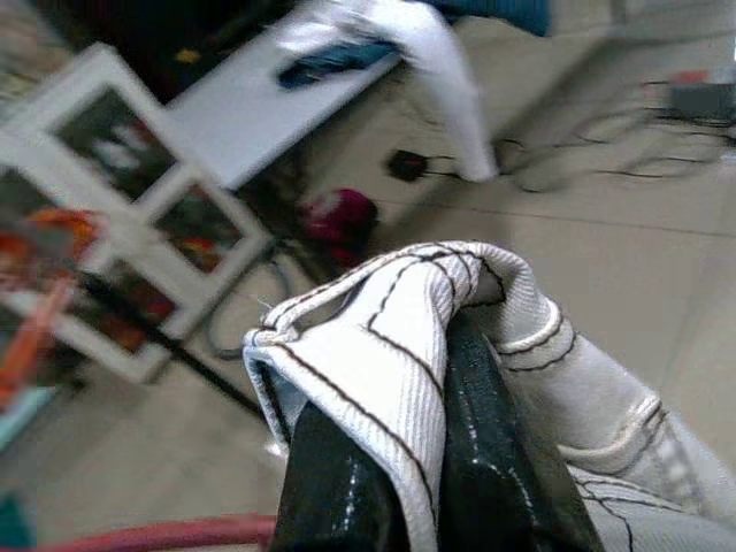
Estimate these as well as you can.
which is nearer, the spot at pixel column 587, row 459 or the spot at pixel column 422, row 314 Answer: the spot at pixel column 422, row 314
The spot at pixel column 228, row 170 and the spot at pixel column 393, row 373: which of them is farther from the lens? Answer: the spot at pixel column 228, row 170
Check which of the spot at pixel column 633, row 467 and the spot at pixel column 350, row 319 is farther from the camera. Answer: the spot at pixel column 633, row 467
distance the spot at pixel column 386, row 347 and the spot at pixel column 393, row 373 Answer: roughly 5 millimeters
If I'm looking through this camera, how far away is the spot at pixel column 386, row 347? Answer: roughly 64 millimeters
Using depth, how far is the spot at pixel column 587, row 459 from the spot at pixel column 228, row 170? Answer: roughly 731 millimeters
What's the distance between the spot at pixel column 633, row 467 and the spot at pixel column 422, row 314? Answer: roughly 73 millimeters
